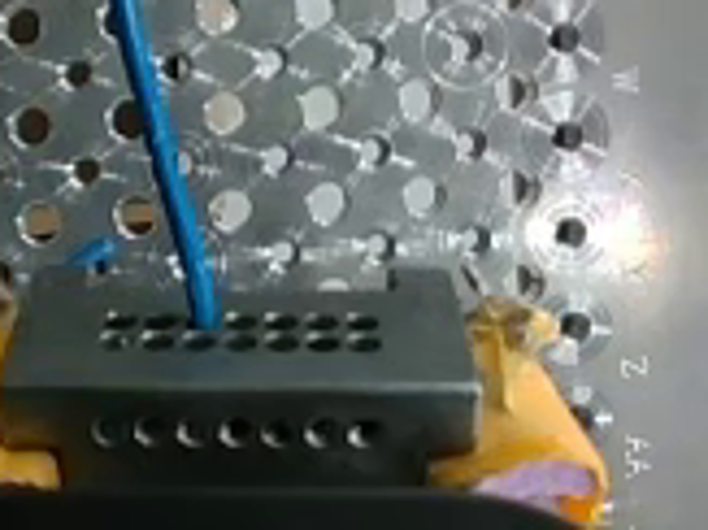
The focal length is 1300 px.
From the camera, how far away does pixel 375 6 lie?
279mm

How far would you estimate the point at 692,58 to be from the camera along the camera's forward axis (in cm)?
28.9

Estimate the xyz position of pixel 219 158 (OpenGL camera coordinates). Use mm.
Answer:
(-29, 23, -279)

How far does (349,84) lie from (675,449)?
10.9 centimetres

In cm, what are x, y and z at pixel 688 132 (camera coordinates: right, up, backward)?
(7.2, 2.8, -29.1)

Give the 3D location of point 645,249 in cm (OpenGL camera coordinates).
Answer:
(6.3, 0.3, -29.2)

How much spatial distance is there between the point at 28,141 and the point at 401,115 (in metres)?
0.08

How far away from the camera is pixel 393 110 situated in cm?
28.2

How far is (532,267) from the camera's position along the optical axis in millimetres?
290

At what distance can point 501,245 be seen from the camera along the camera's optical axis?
0.29m

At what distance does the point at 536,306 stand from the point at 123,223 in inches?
3.62

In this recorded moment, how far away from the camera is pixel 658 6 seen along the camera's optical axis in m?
0.29

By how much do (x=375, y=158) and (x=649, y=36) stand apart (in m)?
0.06

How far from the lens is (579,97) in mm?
287

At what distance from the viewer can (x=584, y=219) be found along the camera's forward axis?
29.0 cm

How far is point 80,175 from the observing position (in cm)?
27.9
